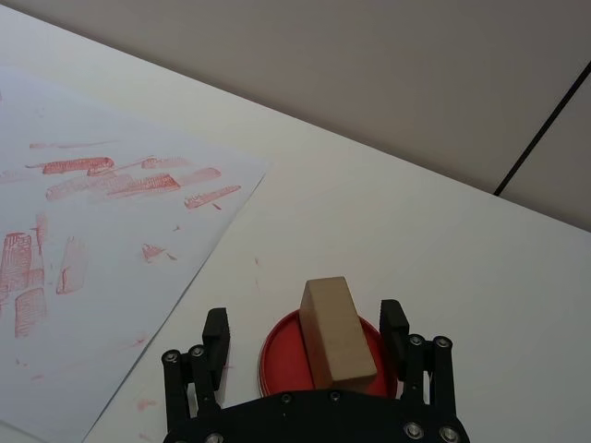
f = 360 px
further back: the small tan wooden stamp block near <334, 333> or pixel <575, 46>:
Pixel <575, 46>
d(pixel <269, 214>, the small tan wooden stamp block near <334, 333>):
12 centimeters
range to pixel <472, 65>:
29 centimeters
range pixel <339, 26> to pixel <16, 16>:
33 centimeters
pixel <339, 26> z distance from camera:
31 centimeters
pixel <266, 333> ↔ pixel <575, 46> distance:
30 centimeters
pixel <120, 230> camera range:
23 centimeters
